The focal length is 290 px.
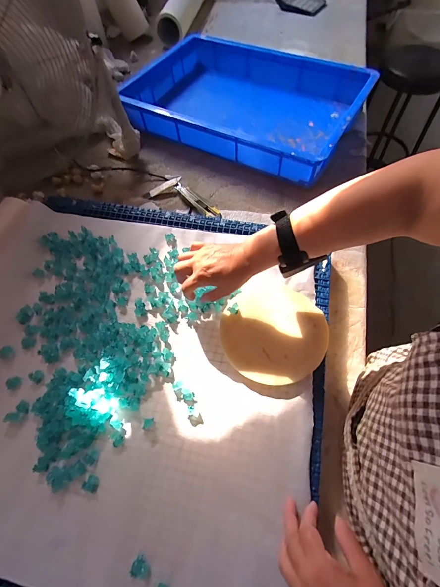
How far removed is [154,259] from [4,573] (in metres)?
0.461

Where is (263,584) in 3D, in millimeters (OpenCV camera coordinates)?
(48, 321, 320)

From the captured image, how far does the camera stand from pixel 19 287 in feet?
1.752

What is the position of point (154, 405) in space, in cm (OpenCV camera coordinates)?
(-9.6, 16.5, 42.7)

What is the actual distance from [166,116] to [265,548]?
0.902 m

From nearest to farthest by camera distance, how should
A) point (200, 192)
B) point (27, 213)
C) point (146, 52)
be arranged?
point (27, 213) < point (200, 192) < point (146, 52)

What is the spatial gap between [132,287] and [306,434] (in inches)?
14.65

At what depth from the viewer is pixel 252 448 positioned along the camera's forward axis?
38.8 centimetres

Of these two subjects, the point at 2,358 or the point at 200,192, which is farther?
the point at 200,192

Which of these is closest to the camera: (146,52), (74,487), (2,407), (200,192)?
(74,487)

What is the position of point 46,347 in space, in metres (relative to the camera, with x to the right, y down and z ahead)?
(-0.282, 0.087, 0.471)

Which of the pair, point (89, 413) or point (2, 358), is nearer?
point (89, 413)

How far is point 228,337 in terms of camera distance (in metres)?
0.453

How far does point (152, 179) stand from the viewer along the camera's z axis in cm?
76.5

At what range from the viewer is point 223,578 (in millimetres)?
326

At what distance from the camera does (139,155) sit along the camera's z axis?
0.829m

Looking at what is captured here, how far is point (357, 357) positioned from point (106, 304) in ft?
1.463

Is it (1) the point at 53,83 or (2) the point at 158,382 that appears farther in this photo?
(1) the point at 53,83

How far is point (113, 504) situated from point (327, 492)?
28.7 cm

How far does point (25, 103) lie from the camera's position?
766 millimetres

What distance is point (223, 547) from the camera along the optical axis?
342 mm

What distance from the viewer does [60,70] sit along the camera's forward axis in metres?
0.736

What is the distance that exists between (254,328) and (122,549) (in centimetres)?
32.3
